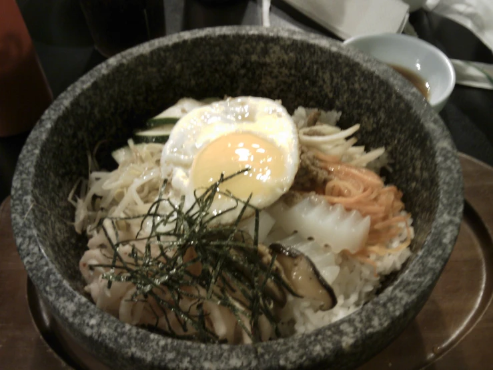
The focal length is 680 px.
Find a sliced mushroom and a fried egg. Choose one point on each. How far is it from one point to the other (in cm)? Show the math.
Sliced mushroom: at (303, 276), depth ≈ 28.5 cm
Fried egg: at (233, 153), depth ≈ 31.8 cm
Offset across the image ≈ 6.2 cm
Depth offset = 31.8 - 28.5 = 3.3 cm
Distance = √(offset across the image² + depth offset²) = √(6.2² + 3.3²) = 7.0 cm
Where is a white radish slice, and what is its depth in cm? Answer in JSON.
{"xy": [323, 223], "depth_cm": 30.2}
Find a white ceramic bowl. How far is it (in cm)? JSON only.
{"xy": [411, 61], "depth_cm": 45.4}
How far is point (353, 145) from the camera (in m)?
0.35
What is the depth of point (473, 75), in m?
0.46
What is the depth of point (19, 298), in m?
0.34
